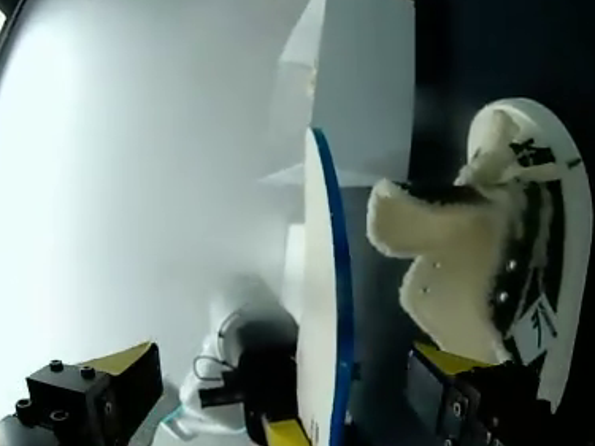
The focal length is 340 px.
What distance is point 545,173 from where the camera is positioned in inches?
6.28

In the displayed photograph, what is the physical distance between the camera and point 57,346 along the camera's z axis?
4.559 ft

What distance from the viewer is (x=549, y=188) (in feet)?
0.534

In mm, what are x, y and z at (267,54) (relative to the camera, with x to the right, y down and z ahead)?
(-157, -915, 1660)

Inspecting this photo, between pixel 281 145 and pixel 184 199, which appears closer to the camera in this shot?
pixel 281 145

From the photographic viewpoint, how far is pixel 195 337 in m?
1.578

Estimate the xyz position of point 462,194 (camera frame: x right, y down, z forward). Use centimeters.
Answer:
(9.4, -1.7, 17.4)

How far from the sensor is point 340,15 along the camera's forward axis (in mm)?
380

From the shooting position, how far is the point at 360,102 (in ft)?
1.299

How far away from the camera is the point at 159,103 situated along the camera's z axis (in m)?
1.527

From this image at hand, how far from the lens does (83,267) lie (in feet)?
4.751

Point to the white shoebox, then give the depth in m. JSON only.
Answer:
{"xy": [357, 78], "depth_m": 0.393}

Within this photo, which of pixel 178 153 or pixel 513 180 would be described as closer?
pixel 513 180

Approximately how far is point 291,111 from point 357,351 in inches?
20.54

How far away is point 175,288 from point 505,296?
160.4 cm

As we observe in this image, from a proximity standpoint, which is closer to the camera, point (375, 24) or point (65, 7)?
point (375, 24)

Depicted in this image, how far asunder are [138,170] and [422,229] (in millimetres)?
1582

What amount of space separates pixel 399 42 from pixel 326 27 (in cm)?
10.8
